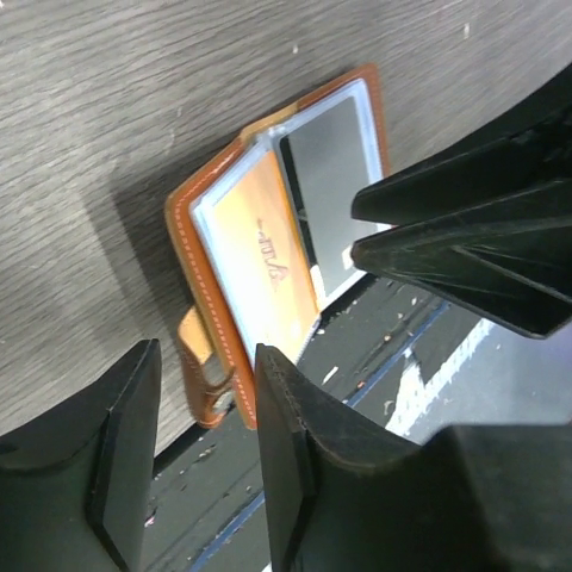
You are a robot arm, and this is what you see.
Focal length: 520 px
What's the along-axis gap between the gripper tips and the card holder at 265,244?
1. 39 millimetres 2. 67 millimetres 3. 23 millimetres
2. 67 millimetres
Looking at the image, is the card holder at 265,244 situated on the gripper's left or right?
1. left 2. right
2. right
